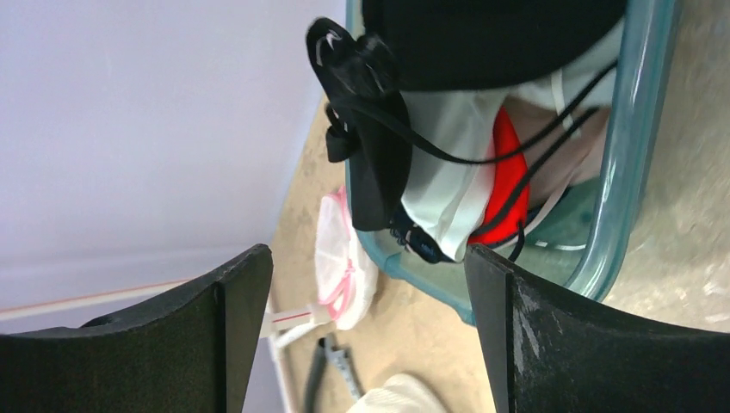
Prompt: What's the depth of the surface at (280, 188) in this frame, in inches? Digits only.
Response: 32.0

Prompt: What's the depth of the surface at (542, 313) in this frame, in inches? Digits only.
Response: 3.3

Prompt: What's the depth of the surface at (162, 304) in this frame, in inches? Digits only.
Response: 3.4

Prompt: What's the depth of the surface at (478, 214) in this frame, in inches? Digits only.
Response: 8.7

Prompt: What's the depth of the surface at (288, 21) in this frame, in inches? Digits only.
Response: 20.1

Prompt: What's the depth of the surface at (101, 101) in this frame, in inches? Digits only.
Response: 20.5

